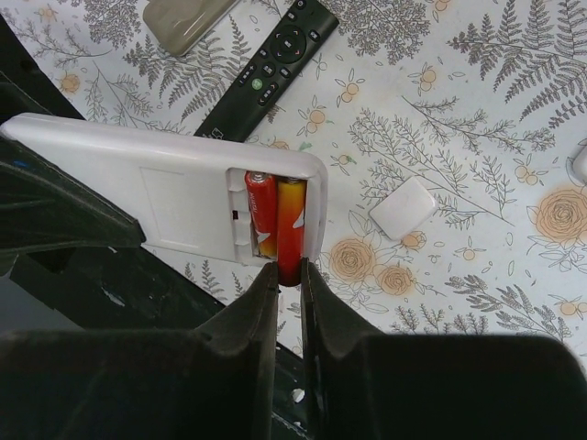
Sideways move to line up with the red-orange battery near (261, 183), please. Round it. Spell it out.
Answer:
one centimetre left
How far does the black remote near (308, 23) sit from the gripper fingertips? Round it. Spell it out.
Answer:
twenty-two centimetres
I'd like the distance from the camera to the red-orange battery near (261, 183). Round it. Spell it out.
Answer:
twelve centimetres
